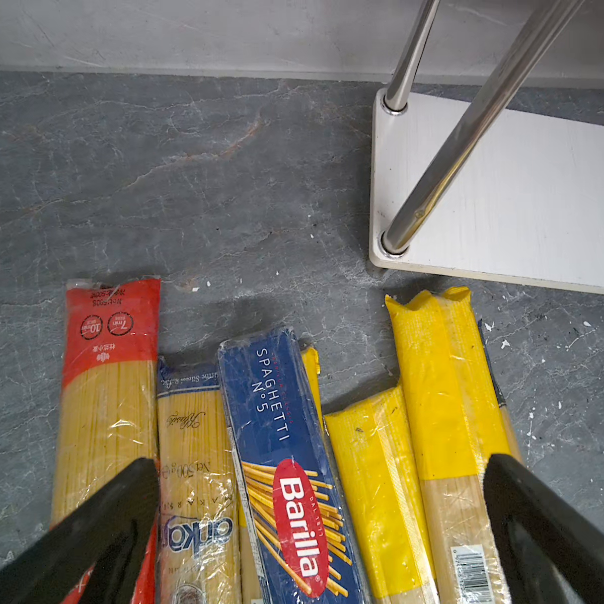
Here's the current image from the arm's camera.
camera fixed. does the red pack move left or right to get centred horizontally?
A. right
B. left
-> A.
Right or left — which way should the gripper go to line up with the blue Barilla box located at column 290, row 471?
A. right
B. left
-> B.
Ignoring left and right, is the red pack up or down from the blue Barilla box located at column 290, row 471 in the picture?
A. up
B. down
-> A.
